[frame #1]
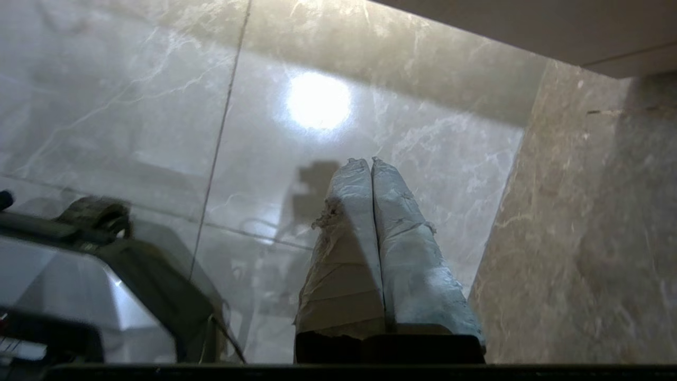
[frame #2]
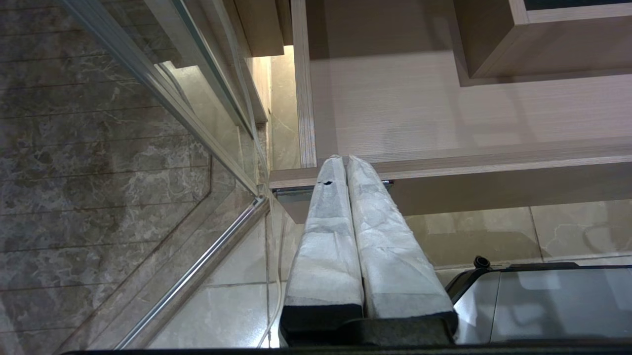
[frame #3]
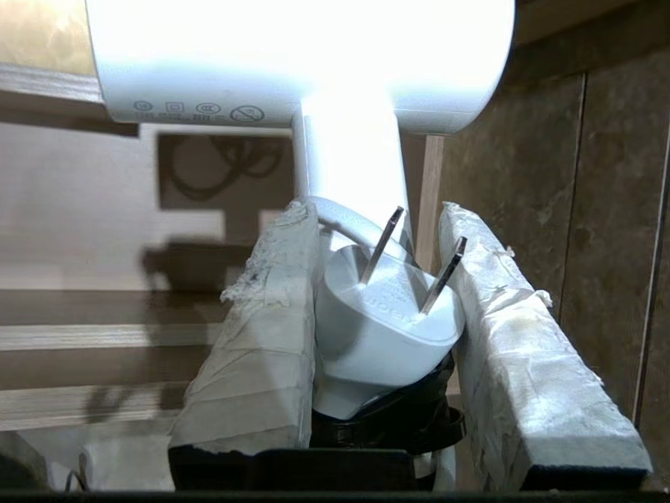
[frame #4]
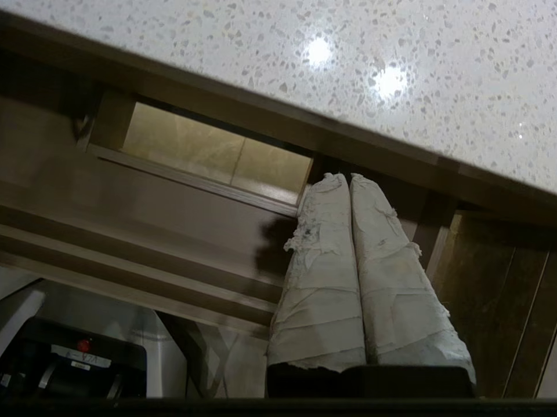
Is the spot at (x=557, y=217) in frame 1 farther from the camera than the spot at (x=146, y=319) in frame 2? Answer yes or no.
no

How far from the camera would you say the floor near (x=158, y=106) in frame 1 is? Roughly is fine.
approx. 62 centimeters

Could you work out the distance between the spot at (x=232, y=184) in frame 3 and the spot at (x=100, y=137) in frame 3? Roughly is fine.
approx. 13 centimeters

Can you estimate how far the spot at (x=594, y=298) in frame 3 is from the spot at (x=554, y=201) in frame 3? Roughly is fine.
approx. 10 centimeters

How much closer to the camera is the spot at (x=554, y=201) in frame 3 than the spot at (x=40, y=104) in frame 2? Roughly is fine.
31 centimeters

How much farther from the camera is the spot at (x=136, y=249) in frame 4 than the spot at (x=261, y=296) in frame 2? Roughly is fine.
13 centimeters

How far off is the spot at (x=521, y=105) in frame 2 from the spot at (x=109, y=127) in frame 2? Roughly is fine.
approx. 83 centimeters

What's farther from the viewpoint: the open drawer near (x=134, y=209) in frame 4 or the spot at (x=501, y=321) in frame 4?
the open drawer near (x=134, y=209) in frame 4

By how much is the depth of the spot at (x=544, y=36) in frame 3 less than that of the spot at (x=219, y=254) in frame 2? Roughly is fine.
22 centimeters

